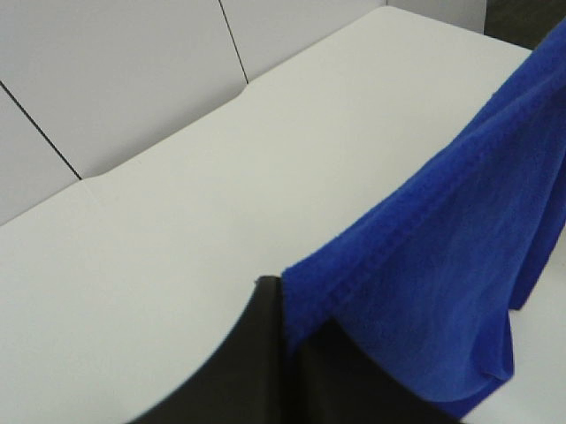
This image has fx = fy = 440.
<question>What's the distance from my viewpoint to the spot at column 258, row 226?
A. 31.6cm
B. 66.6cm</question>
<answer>B.</answer>
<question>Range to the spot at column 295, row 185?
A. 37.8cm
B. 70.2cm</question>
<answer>B.</answer>
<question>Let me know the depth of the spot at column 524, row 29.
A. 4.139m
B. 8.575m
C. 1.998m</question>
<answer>C.</answer>
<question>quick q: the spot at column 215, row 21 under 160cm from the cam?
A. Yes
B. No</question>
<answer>A.</answer>
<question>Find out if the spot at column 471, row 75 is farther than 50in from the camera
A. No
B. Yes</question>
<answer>A.</answer>
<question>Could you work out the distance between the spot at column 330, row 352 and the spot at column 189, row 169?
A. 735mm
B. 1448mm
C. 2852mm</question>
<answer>A.</answer>
